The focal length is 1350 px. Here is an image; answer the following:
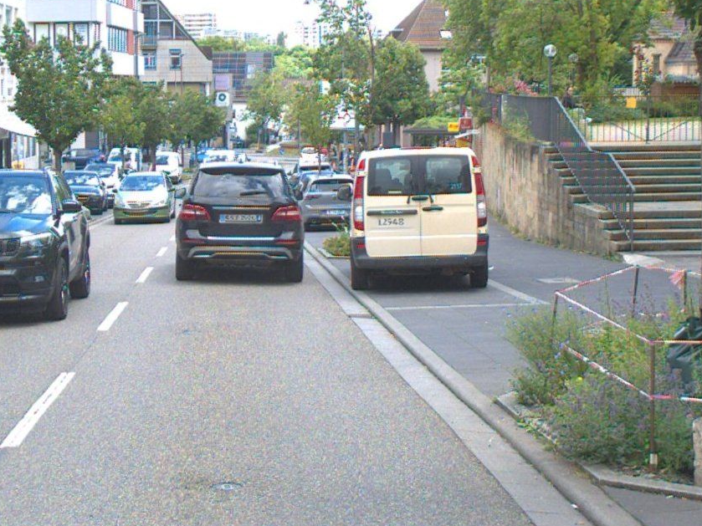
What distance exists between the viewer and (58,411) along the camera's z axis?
9038 mm

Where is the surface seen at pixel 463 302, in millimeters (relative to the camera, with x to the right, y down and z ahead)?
(1361, 450, 16588)

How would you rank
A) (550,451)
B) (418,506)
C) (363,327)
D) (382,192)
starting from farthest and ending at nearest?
(382,192)
(363,327)
(550,451)
(418,506)

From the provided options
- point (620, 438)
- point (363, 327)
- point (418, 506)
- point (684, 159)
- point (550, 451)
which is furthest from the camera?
point (684, 159)

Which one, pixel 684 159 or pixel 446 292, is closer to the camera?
pixel 446 292

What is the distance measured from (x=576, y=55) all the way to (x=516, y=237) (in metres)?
22.4

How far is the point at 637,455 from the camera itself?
7.41 m

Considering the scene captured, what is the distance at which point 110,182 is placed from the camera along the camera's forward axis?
52.0 m

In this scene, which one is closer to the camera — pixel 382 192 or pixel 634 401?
pixel 634 401

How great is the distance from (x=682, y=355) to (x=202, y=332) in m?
6.34

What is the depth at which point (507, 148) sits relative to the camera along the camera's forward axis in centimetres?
3700

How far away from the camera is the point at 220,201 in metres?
19.1

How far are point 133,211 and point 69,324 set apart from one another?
27.3m

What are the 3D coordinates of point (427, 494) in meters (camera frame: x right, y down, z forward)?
(0.38, 1.11, 6.94)

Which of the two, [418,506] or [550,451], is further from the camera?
[550,451]

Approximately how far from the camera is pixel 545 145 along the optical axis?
27971 mm

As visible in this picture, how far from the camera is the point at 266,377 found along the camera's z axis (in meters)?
10.7

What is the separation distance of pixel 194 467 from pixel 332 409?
2020 mm

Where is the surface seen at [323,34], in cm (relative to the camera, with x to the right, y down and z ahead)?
(-57, -457, 2823)

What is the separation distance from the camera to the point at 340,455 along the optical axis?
7732 millimetres

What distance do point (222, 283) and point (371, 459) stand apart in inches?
474

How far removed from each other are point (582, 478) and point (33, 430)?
11.0 feet

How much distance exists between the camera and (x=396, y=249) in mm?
18021
